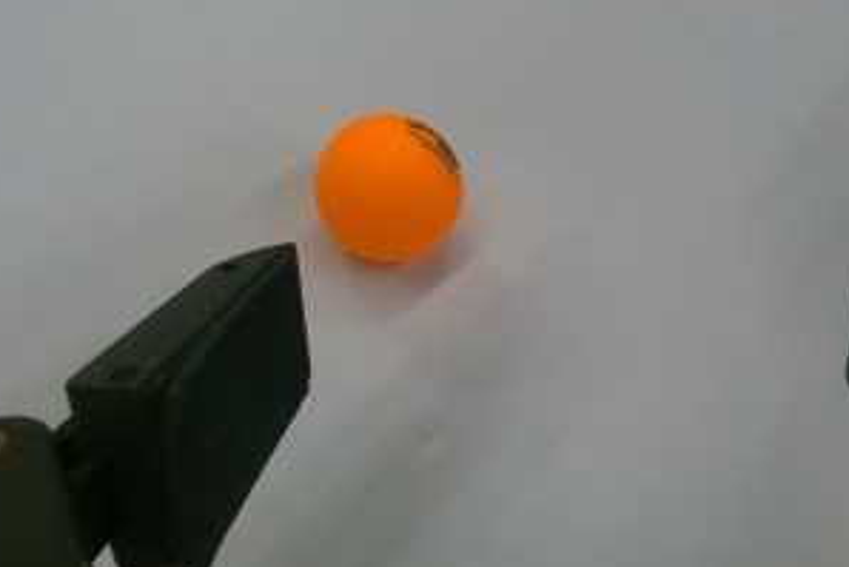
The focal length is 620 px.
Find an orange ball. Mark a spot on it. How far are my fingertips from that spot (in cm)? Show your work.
Where the fingertips would meet: pixel (568, 276), depth ≈ 11.2 cm
Orange ball: pixel (388, 172), depth ≈ 15.7 cm
Ahead = object depth − fingertip depth = 15.7 − 11.2 = 4.5 cm
Right of the fingertips ≈ -4.1 cm
Down from the fingertips ≈ -2.6 cm
Distance = √(ahead² + right² + down²) = √(4.5² + (-4.1)² + (-2.6)²) = 6.6 cm
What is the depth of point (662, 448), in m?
0.167
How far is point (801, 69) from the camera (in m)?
0.291
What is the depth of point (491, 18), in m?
0.263
